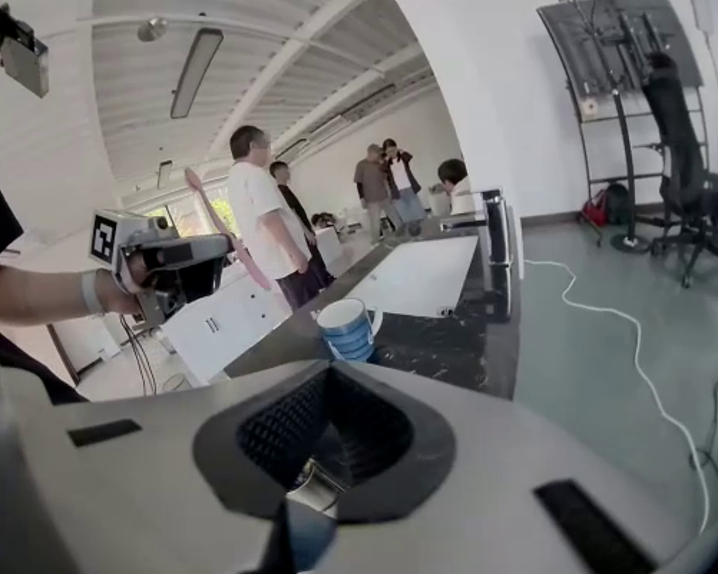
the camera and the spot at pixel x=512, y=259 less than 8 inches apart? no
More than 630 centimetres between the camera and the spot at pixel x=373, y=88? no
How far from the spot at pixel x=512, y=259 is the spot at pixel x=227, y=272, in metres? About 2.15 metres, straight-line.
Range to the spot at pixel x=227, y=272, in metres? About 1.86 metres from the camera.
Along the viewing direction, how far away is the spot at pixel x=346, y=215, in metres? Close to 5.83 metres.
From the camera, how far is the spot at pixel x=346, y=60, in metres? The camera is 2.10 metres from the spot at pixel x=346, y=60.
